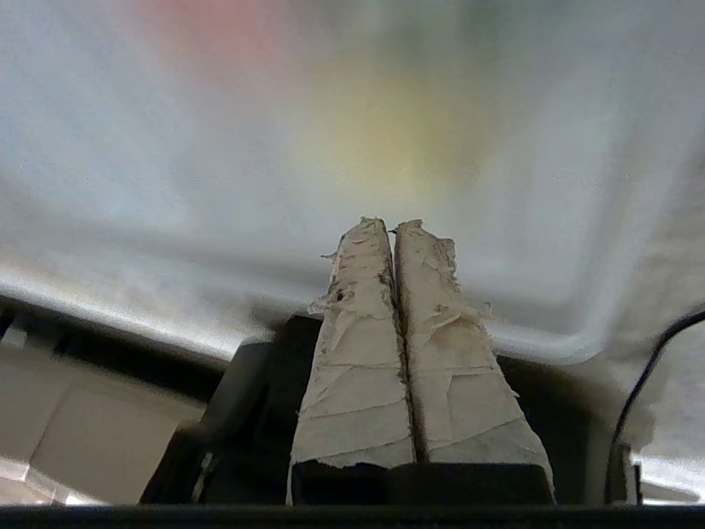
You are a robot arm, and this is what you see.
The spot at pixel 548,228 or the spot at pixel 455,46, farther from camera?
Answer:
Out of the spot at pixel 548,228 and the spot at pixel 455,46, the one further from the camera is the spot at pixel 548,228.
Checking: how far is the spot at pixel 214,245 from my camera right now, in centimeters?
Answer:
The distance between the camera and the spot at pixel 214,245 comes out to 43.4 centimeters.
What distance separates the spot at pixel 305,278 from the camera, in centimeters?
Answer:
The spot at pixel 305,278 is at a depth of 43.6 centimeters.
